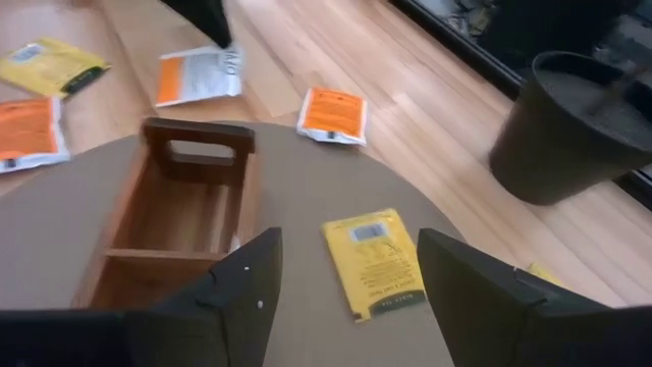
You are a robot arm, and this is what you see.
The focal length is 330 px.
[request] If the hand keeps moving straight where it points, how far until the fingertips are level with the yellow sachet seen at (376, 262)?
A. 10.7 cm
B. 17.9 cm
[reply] A
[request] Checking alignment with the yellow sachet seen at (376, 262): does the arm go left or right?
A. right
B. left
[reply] A
